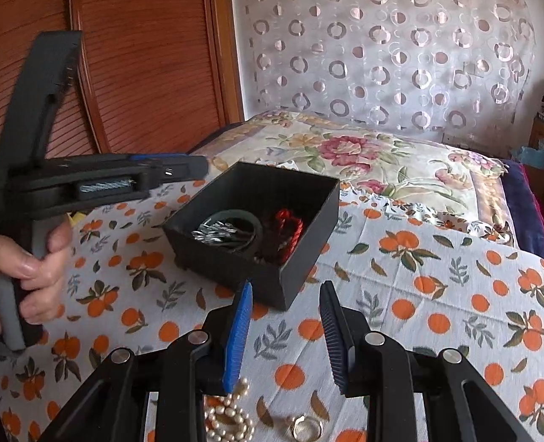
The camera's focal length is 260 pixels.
In camera coordinates, pixel x=113, y=335 has a depth of 19.6 cm.
The image puts pixel x=395, y=130 at a depth of 178.5 cm.
The vector from pixel x=111, y=174 to pixel x=353, y=26 has a length of 203.5 cm.
The actual distance between pixel x=383, y=158 and pixel x=113, y=335 is close to 104.8 cm.
Measured point to point, pixel x=395, y=130 and pixel x=473, y=239 are 186.5 cm apart.
